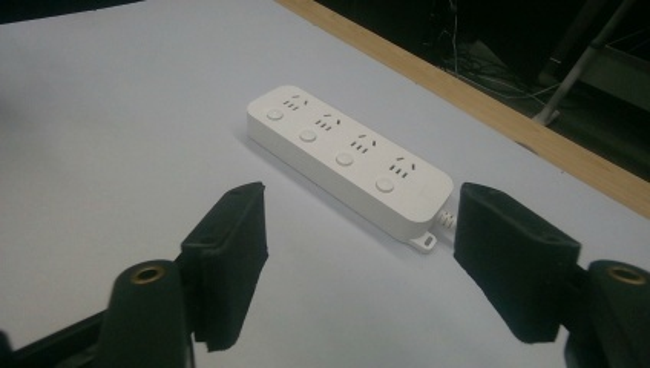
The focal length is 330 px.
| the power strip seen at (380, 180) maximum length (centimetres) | 19.9 |
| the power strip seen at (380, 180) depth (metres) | 0.275 |
